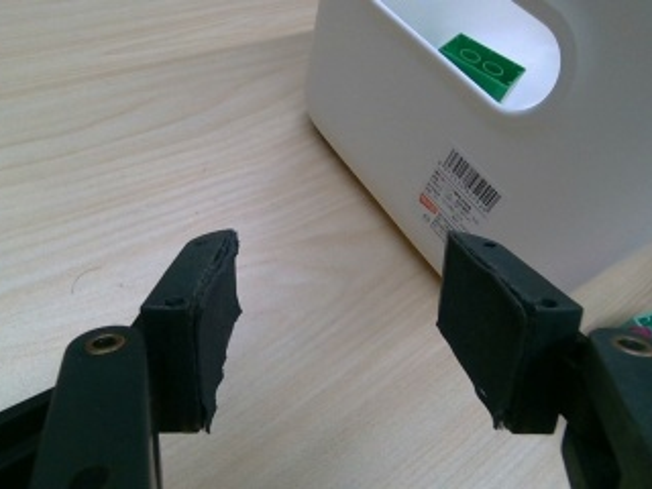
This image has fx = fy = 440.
[request] hey, quick one: if someone slid the label over to the green brick at 494,72, would it be getting closer to the camera or farther from it?
[reply] farther
[request] Judging by the image, which way, down or up, should the green brick at 494,72 go to reach the label?
[reply] down
[request] Does the label have to shift right or left so it's in the horizontal middle of the photo?
[reply] left
[request] Is the width of the label too great for fingers that open to 10 mm? Reply YES or NO.
[reply] YES
